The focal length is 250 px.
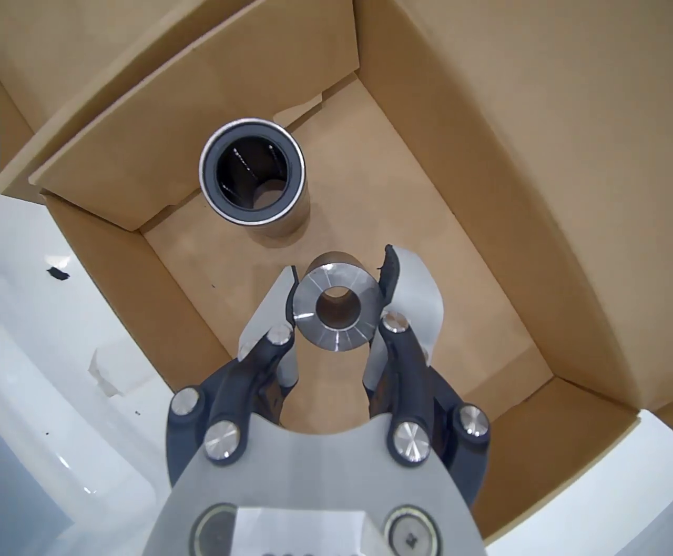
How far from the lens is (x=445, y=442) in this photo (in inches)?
2.60

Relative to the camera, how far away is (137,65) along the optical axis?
12.1cm

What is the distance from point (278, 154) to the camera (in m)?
0.12

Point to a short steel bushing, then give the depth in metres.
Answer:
(315, 318), 0.111 metres

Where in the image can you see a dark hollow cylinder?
(278, 227)

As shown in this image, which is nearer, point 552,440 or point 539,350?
point 552,440

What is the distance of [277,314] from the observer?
97mm

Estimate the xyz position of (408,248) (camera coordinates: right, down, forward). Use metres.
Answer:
(0.058, -0.014, 0.183)

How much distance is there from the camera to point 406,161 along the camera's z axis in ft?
0.58

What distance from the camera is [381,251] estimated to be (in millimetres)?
184

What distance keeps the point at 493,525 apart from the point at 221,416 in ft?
0.55

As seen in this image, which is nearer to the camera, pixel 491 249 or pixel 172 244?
pixel 491 249

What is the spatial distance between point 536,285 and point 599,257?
40 millimetres

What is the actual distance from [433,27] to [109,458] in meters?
0.37

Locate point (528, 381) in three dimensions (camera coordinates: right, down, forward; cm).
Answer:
(15.7, 9.0, 18.6)

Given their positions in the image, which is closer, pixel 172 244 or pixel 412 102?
pixel 412 102

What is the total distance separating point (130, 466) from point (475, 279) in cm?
32.0

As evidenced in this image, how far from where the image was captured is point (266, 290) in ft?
0.61

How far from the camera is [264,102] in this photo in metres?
0.16
